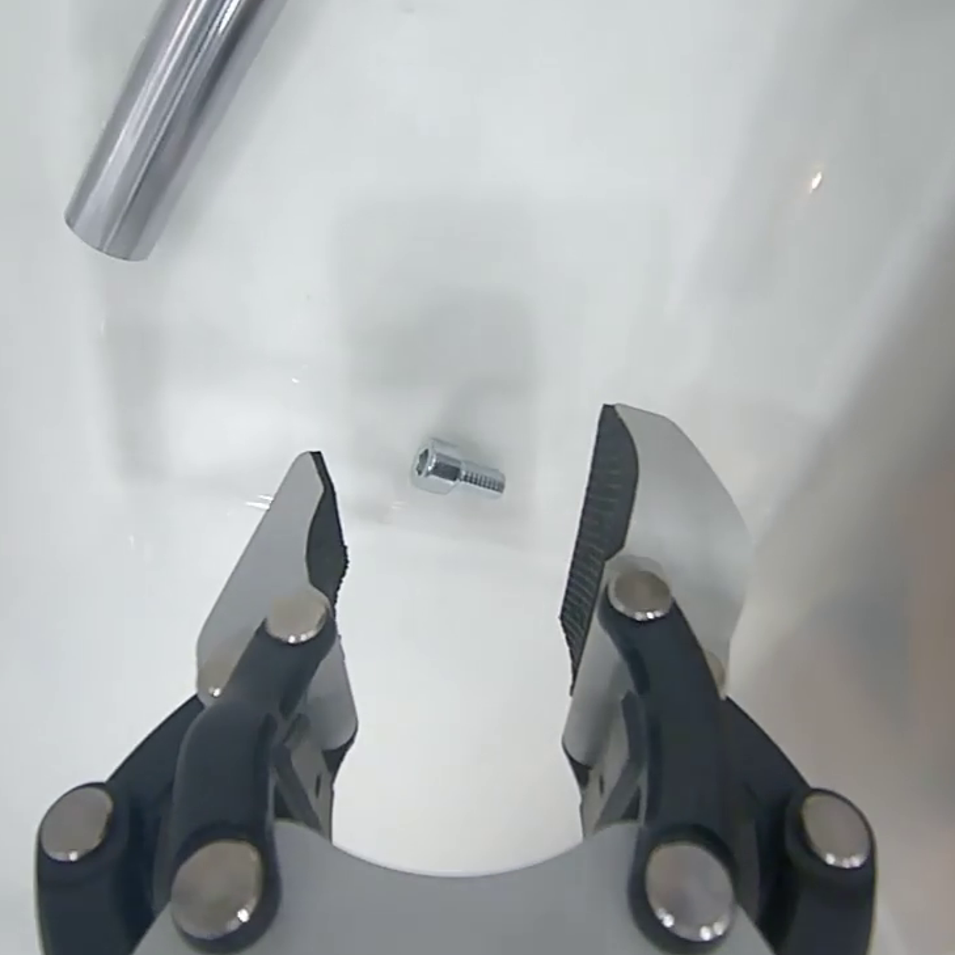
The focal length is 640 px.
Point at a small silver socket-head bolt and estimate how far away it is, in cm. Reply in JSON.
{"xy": [459, 472], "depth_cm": 15.7}
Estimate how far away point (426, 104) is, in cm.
12.4
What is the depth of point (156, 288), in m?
0.143
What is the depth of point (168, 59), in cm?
11.2
